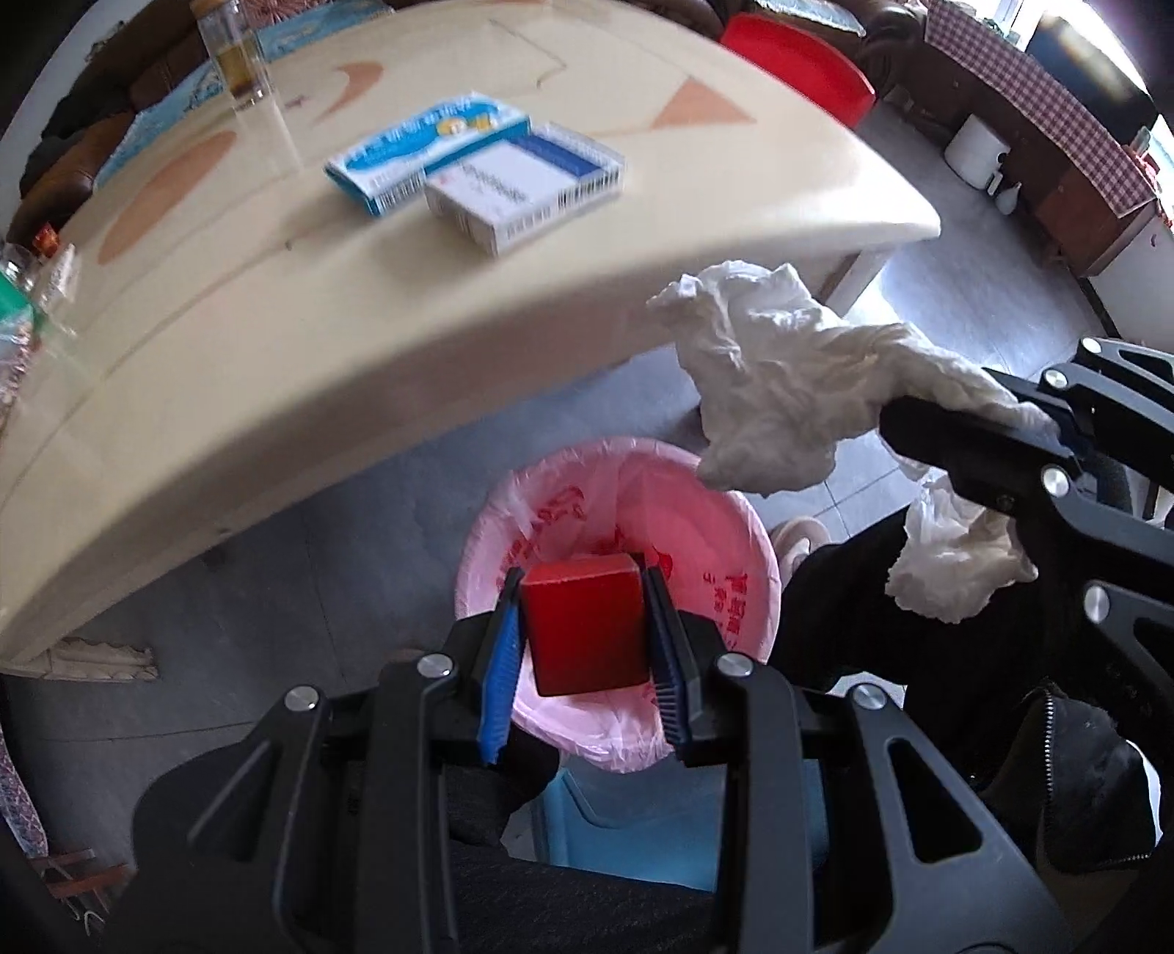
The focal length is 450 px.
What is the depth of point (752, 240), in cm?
20.6
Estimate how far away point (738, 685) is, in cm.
7.0
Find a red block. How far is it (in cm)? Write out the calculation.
Pixel: (580, 607)
Endpoints: (525, 633), (644, 617)
Apparent size = √((644 - 525)² + (633 - 617)²) = 120 px
True size ≈ 2.8 cm
Distance from the camera = focal length × true size / apparent size = 450 × 2.8 / 120 = 10.5 cm
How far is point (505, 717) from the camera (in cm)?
7.7
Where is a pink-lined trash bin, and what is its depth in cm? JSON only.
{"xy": [617, 494], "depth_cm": 43.5}
